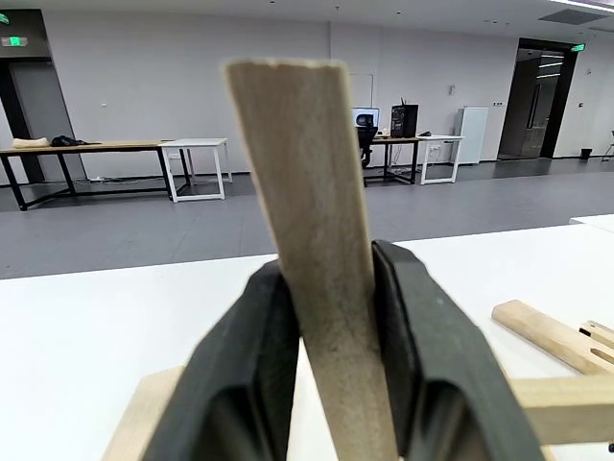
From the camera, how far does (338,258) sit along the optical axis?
0.070 meters

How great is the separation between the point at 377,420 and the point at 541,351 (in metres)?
0.301

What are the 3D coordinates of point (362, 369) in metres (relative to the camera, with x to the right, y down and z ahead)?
(0.013, 0.035, 0.083)

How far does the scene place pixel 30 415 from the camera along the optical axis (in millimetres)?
245

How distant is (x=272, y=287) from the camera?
0.238 ft

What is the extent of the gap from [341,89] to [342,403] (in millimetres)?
87

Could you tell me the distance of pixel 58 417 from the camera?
0.245 meters

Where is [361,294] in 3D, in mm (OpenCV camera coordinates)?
(11, 12, 74)

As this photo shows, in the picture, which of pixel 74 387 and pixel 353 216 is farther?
pixel 74 387

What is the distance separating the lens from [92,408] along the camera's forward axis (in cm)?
25.2

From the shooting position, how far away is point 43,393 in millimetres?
267

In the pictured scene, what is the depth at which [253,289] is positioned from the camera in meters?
0.073

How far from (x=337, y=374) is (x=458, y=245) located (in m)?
0.510

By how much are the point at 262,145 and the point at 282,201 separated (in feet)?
0.041

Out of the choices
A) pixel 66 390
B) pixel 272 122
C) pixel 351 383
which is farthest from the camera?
pixel 66 390

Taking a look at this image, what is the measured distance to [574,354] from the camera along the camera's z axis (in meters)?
0.276

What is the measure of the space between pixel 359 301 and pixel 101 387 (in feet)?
1.036

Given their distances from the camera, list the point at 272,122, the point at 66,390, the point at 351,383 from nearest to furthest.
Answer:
the point at 272,122 → the point at 351,383 → the point at 66,390

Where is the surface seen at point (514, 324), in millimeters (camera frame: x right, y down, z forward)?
(220, 88, 326)

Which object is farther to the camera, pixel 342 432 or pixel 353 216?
pixel 342 432

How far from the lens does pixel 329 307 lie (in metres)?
0.075

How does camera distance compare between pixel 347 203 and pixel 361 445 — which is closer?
pixel 347 203

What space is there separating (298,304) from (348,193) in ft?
0.104
